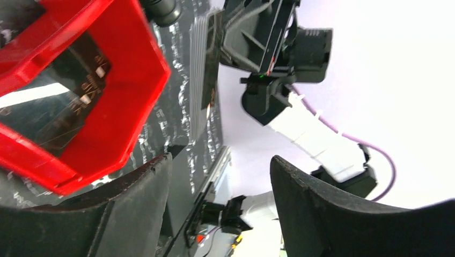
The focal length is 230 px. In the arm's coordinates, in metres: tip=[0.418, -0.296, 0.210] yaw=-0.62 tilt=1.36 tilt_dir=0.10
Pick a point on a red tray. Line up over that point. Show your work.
Red tray: pixel (98, 150)
Spot straight below the gripper: (19, 140)
Gap right in the picture ≈ 0.047 m
Gap up in the picture ≈ -0.017 m
Picture right, in the arm's axes = (cos(yaw), sin(yaw)) = (cos(-0.62), sin(-0.62)) = (0.814, -0.581)
Picture up, in the arm's axes = (-sin(yaw), cos(yaw)) = (0.581, 0.814)
Move = gap right × picture right + gap up × picture up = 0.047 × (0.814, -0.581) + (-0.017) × (0.581, 0.814) = (0.028, -0.041) m
New position = tip + move = (0.418, -0.296) + (0.028, -0.041) = (0.446, -0.337) m
Distance to move = √(0.028² + (-0.041)²) = 0.050 m
Lined up already (within 0.02 m)? 0.050 ≥ 0.02, so no
